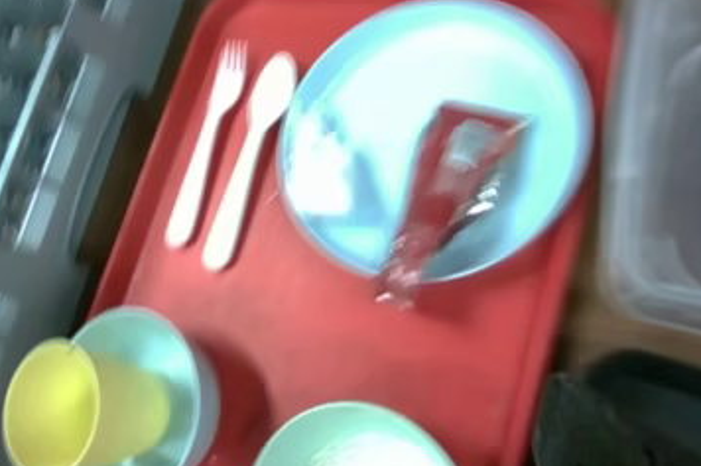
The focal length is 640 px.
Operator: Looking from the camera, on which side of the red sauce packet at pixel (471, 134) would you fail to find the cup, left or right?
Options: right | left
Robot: right
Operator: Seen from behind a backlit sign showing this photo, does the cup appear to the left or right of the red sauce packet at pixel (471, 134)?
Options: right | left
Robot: right
